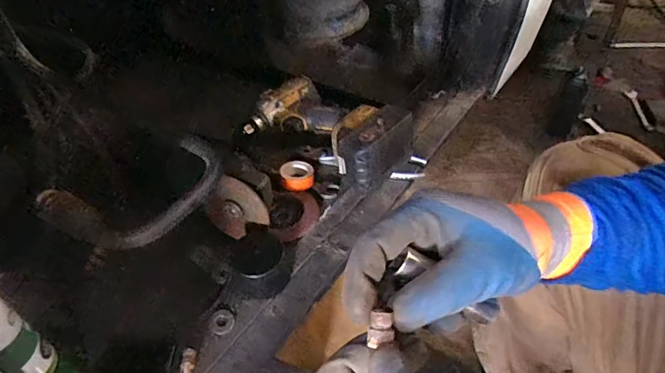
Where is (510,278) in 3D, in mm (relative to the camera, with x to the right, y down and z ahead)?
(104, 54, 274)

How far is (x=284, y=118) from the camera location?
0.69 m

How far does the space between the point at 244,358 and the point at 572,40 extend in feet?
4.33

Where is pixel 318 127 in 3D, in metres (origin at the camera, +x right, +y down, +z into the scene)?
(-0.020, -0.087, 0.693)

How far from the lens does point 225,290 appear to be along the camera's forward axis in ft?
1.81

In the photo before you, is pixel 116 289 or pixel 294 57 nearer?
pixel 116 289

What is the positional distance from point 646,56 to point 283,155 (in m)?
1.23

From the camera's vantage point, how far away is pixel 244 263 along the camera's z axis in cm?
56.4

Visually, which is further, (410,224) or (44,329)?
(44,329)

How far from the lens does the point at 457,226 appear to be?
0.926ft

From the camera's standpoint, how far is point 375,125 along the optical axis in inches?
23.54

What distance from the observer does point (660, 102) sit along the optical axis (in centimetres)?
121.7

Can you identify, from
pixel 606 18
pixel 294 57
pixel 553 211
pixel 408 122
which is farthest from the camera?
pixel 606 18

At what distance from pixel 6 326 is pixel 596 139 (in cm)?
56.7

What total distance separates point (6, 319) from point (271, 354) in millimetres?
253

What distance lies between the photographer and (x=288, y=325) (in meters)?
0.52

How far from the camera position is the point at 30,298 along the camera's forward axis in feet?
1.70

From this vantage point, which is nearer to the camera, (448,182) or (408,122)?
(408,122)

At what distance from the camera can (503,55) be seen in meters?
0.73

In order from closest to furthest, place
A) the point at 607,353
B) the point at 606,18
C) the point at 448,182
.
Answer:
1. the point at 607,353
2. the point at 448,182
3. the point at 606,18

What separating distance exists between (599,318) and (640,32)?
142.8 cm

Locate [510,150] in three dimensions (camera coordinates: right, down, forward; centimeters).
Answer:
(44.9, -9.2, 118.1)

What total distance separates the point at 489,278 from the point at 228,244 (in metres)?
0.38
